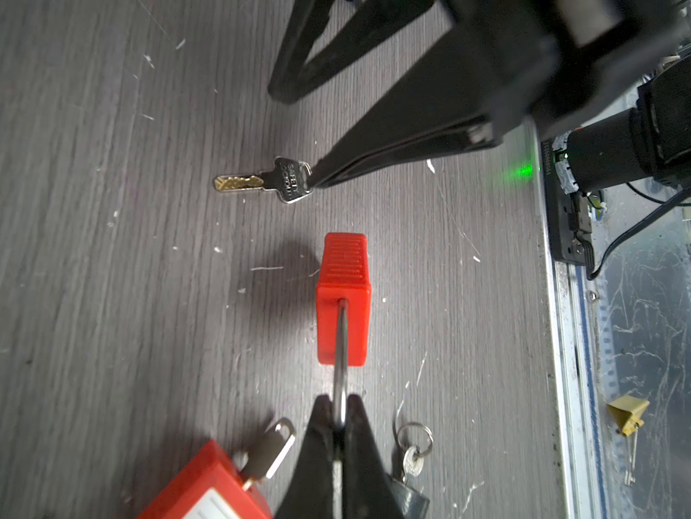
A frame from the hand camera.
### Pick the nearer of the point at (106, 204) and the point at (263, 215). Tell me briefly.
The point at (106, 204) is closer to the camera.

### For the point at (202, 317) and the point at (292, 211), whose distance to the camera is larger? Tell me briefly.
I'd go with the point at (292, 211).

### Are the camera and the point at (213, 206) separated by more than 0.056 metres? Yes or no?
yes

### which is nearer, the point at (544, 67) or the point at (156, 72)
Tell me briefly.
Closer: the point at (544, 67)

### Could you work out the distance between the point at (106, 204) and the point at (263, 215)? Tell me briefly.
They're about 0.065 metres apart.

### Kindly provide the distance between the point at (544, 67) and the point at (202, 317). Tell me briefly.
The distance is about 0.142 metres.

